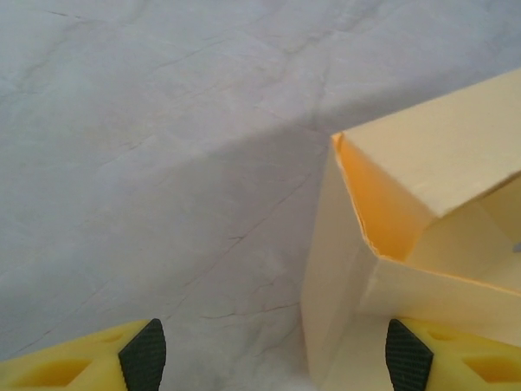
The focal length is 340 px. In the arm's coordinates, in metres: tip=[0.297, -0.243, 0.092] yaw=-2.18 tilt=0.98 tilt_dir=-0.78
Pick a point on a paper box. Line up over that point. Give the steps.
Paper box: pixel (407, 165)
Where the gripper would land: (236, 361)
Gap right in the picture ≈ 0.032 m
Gap up in the picture ≈ 0.042 m
Picture right, in the arm's axes = (cos(yaw), sin(yaw)) = (cos(-2.18), sin(-2.18)) = (-0.572, -0.820)
Picture up, in the arm's axes = (-sin(yaw), cos(yaw)) = (0.820, -0.572)
Move = gap right × picture right + gap up × picture up = 0.032 × (-0.572, -0.820) + 0.042 × (0.820, -0.572) = (0.016, -0.050) m
Target = tip + move = (0.297, -0.243) + (0.016, -0.050) = (0.313, -0.293) m
Length of the move = √(0.016² + (-0.050)²) = 0.052 m
Lined up already (within 0.02 m)? 0.052 ≥ 0.02, so no
